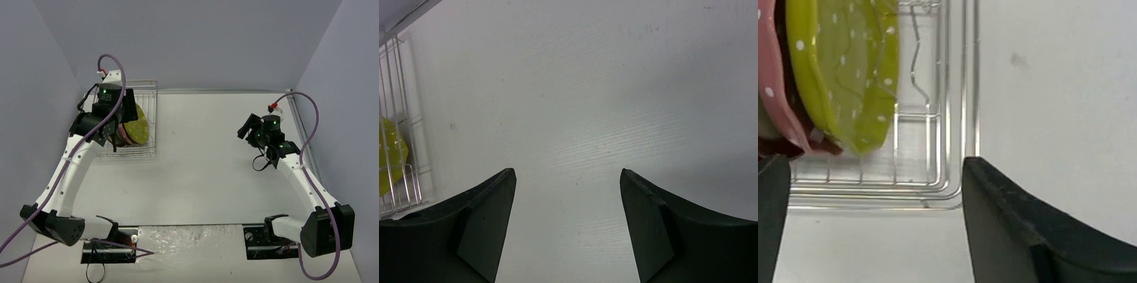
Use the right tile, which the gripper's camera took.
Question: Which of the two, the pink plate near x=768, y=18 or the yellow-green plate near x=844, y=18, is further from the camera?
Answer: yellow-green plate

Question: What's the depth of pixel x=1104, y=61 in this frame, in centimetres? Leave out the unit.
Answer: 50.6

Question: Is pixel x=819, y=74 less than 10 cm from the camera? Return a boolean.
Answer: false

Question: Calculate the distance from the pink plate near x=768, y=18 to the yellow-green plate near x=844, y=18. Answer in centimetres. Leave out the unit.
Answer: 8.9

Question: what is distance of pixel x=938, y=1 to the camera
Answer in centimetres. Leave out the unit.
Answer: 47.9

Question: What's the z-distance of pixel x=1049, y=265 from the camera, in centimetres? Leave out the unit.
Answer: 7.3

